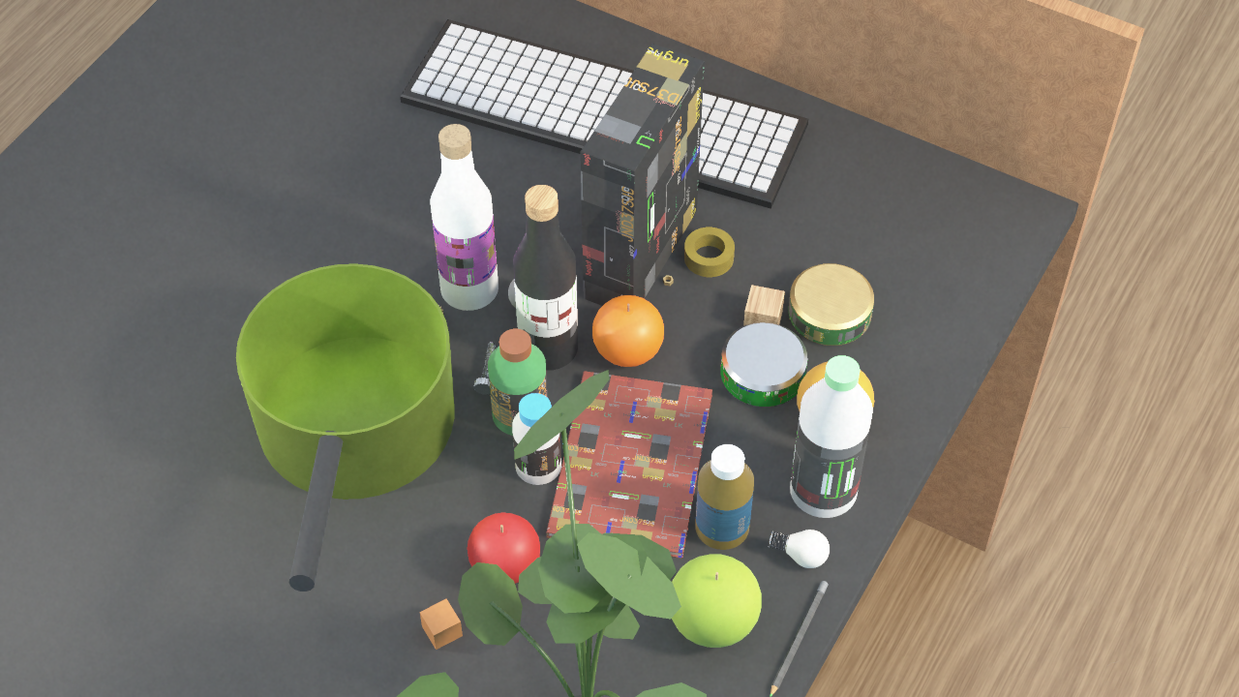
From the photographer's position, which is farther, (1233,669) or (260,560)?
(1233,669)

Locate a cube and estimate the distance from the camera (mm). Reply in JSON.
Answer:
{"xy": [764, 305], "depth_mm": 1961}

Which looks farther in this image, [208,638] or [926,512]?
[926,512]

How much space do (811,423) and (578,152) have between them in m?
0.518

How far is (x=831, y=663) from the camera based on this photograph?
2568 millimetres

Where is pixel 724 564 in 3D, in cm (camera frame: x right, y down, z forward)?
(9.4, 19.3, 173.7)

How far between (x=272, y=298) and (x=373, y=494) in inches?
8.33

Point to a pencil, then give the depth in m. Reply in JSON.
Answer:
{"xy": [799, 637], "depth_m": 1.770}

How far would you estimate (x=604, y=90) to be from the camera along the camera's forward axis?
7.093 ft

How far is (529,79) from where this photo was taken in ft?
7.122

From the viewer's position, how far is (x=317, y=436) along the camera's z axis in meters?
1.774

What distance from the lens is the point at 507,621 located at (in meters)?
1.572

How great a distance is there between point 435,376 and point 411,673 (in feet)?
1.071

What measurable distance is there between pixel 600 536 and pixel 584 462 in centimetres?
38.2

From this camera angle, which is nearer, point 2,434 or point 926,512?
point 2,434

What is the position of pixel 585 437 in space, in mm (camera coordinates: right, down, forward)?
(-33, 86, 1896)

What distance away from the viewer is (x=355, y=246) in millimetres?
2050

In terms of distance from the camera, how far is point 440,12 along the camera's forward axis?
2.258m

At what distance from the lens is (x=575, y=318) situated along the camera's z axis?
192.0 cm
